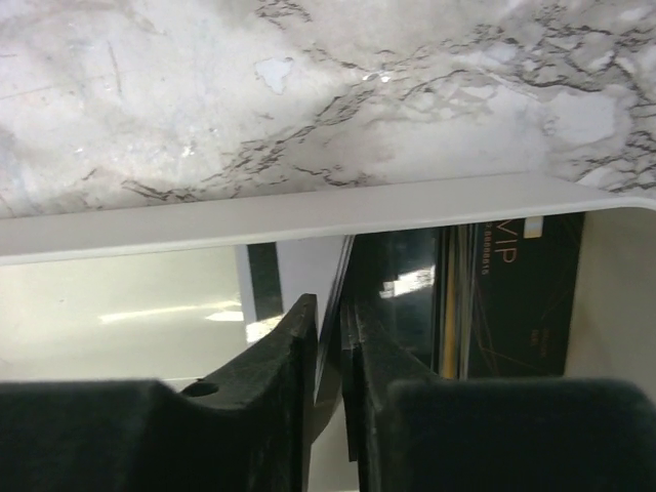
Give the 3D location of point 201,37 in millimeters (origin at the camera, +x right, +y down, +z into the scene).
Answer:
(-53, -88, 190)

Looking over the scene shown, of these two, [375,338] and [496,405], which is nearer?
[496,405]

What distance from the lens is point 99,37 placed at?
192 millimetres

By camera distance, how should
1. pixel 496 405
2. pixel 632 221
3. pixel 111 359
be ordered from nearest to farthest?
1. pixel 496 405
2. pixel 632 221
3. pixel 111 359

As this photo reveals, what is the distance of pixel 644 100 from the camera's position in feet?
0.620

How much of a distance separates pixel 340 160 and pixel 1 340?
0.645 ft

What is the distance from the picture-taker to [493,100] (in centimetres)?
19.2

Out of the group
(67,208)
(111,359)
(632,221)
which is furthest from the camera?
(111,359)

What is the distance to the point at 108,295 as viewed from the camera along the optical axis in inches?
8.86

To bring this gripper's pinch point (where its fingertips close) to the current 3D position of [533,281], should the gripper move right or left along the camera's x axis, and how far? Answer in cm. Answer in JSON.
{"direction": "right", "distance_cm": 8.6}

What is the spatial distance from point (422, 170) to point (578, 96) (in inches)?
2.96

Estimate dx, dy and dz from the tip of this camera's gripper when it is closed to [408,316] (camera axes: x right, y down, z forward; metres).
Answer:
(0.034, 0.011, 0.043)

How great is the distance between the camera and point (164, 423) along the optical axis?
3.5cm

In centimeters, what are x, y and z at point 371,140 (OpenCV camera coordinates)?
(2.0, -4.7, 19.9)

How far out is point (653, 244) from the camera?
15.7 cm

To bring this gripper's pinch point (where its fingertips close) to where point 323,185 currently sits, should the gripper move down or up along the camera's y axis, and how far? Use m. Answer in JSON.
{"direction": "up", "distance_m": 0.047}

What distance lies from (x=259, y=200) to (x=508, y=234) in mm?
107

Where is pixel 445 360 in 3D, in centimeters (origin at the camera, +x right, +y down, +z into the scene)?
(5.2, 5.1, 19.4)

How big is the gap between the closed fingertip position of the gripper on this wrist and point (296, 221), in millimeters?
34

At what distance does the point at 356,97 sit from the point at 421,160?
4.0cm

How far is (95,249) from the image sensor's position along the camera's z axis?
16.2 cm

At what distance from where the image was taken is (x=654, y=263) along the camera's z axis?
157 mm

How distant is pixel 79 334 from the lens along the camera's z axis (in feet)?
0.760

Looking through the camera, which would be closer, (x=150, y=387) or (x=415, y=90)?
(x=150, y=387)

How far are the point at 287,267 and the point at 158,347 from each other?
0.087 meters

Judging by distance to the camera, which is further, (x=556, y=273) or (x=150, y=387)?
(x=556, y=273)

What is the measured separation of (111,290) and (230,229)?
0.319ft
